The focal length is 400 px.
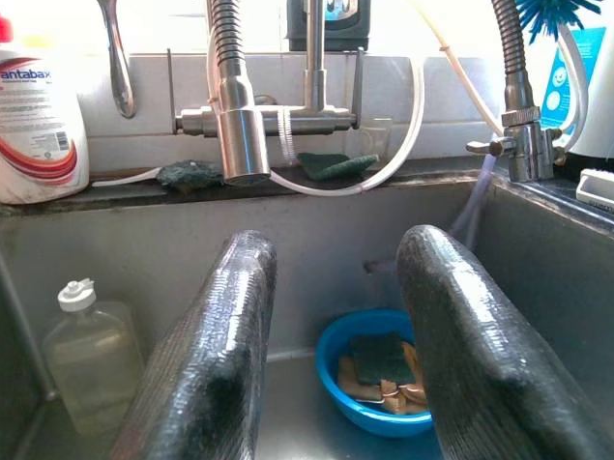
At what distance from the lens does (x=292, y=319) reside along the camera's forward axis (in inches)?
18.14

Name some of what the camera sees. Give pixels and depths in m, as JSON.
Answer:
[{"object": "faucet", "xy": [237, 112], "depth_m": 0.184}]

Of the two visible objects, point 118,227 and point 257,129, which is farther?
point 118,227

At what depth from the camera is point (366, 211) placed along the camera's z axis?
1.409 feet

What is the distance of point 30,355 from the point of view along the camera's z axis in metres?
0.388

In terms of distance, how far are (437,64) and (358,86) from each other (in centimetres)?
11.6

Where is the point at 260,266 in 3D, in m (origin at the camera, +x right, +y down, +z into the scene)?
(-0.010, 0.008, 0.081)

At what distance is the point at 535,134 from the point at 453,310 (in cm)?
24.9

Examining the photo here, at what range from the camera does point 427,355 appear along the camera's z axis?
8.0 cm

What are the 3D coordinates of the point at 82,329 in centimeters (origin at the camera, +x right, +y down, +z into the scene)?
(-20.1, 8.9, 34.4)

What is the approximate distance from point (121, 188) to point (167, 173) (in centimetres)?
5.0

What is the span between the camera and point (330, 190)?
390mm

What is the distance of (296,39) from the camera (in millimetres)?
404

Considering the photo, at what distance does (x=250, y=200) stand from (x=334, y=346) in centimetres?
19.4

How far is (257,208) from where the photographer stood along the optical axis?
397mm

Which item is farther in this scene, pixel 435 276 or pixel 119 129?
pixel 119 129

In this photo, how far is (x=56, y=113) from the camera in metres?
0.348
